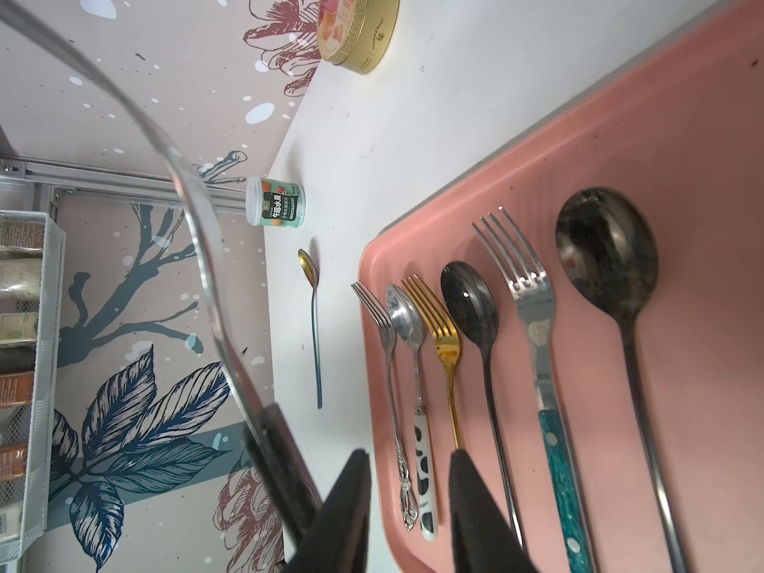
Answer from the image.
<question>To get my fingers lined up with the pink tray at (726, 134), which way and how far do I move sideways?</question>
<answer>0.119 m right</answer>
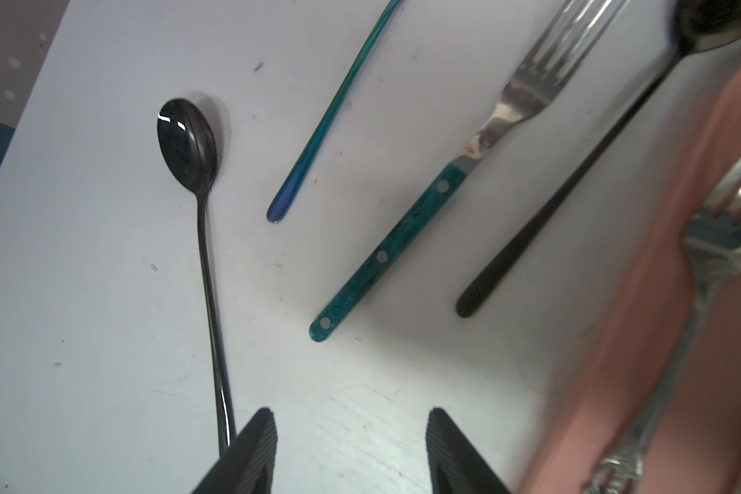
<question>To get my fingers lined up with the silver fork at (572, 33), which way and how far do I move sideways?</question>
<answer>0.116 m right</answer>
